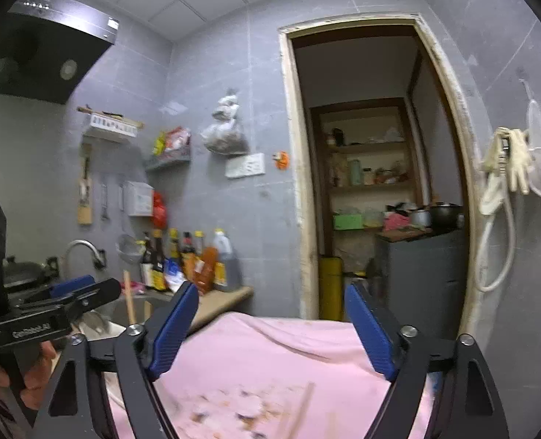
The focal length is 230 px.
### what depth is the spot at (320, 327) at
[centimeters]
46.8 cm

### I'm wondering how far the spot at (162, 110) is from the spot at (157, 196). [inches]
21.6 in

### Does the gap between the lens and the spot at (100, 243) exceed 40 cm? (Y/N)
Y

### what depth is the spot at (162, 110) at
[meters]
1.119 m

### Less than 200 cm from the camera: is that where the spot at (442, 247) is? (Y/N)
Y

